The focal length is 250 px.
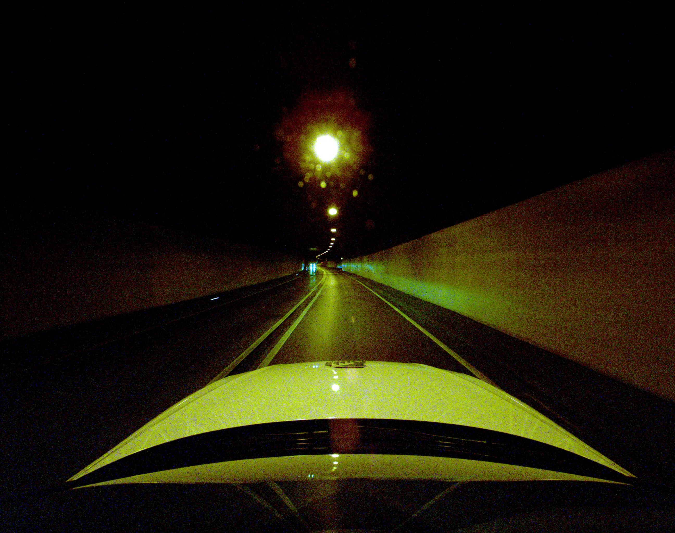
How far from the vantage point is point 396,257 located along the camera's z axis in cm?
1542

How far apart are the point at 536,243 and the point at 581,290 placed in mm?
1098

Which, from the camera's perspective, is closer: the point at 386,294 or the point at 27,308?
the point at 27,308

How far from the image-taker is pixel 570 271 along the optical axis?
3.78 m

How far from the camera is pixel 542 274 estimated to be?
14.1 ft

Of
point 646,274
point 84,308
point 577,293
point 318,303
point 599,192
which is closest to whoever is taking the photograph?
point 646,274

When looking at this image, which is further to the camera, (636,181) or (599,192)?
(599,192)

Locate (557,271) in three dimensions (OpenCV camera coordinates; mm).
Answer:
(3430, 108, 4026)

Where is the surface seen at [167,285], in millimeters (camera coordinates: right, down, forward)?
(-6125, 724, 8836)

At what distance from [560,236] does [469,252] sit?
9.43ft

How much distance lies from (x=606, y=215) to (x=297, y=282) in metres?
21.2

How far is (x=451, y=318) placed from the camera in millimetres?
6419

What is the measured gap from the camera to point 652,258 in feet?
9.14

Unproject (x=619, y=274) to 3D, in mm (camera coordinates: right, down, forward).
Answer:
(3417, 118, 3113)

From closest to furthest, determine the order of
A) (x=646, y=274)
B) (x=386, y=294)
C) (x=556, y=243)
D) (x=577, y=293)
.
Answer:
(x=646, y=274)
(x=577, y=293)
(x=556, y=243)
(x=386, y=294)

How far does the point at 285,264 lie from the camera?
30.3 metres

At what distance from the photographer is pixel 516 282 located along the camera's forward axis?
196 inches

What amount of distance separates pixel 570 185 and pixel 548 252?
1046 millimetres

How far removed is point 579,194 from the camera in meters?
3.64

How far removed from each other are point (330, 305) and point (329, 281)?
13733 millimetres

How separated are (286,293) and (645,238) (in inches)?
517

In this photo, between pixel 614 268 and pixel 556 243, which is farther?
pixel 556 243

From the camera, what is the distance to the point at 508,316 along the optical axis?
519 cm
